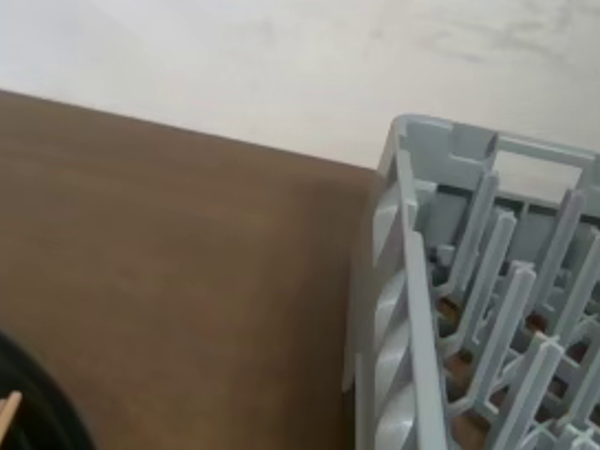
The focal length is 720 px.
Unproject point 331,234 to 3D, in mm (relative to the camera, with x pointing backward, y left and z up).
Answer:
(-511, -24, -7)

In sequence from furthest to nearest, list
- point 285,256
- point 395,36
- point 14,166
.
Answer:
point 395,36 > point 14,166 > point 285,256

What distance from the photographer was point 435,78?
0.584m

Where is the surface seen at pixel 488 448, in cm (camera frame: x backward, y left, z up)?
(-30.1, -8.2, -9.7)

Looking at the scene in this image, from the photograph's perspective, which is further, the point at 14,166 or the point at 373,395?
the point at 14,166

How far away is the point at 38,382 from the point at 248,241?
198 mm

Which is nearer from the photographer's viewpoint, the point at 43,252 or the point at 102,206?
the point at 43,252

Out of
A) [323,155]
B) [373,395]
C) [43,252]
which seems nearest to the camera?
[373,395]

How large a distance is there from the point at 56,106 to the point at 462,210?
0.353 metres

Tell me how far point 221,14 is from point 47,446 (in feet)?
1.268

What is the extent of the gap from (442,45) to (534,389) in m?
0.363

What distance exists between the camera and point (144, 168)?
0.549 m

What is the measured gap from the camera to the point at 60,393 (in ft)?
1.010

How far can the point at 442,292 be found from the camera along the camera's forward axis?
0.446 m

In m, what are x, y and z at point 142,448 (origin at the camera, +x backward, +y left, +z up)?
(-0.315, 0.068, -0.098)

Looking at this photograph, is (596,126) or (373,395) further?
(596,126)

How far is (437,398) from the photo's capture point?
0.217 m

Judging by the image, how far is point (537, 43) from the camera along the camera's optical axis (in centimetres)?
56.1

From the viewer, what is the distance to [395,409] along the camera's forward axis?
232 mm

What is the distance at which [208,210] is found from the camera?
0.512 metres

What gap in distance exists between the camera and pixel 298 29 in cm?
57.8

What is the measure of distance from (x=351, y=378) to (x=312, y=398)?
23mm

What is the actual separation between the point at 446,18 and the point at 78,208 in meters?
0.311
